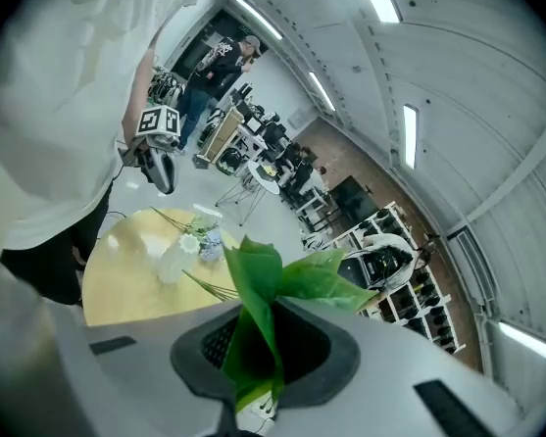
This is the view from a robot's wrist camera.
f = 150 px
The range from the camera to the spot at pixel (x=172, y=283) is 0.37 metres.
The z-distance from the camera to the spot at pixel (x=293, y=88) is 4.02 metres.
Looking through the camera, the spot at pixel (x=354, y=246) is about 2.67 metres away.
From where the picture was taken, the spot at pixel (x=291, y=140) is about 5.47 metres away.
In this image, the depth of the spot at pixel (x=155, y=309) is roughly 0.29 metres.
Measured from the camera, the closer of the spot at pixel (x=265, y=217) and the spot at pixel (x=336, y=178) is the spot at pixel (x=265, y=217).
